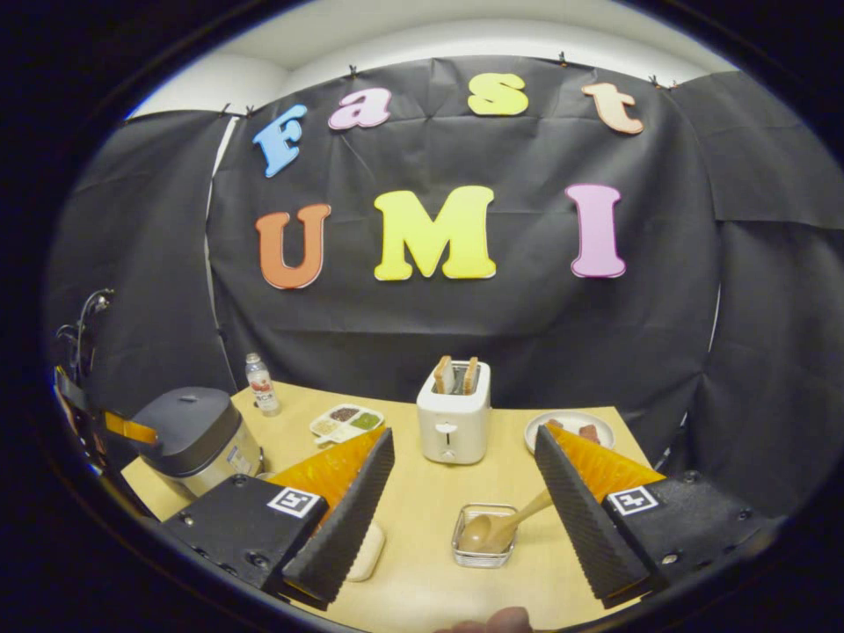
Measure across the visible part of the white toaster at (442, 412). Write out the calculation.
True size ≈ 12.5 cm
Endpoints: (418, 412), (488, 412)
Size in pixels = 488 − 418 = 70 px
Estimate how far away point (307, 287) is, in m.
0.82
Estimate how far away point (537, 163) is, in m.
0.73
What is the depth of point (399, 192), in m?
0.77
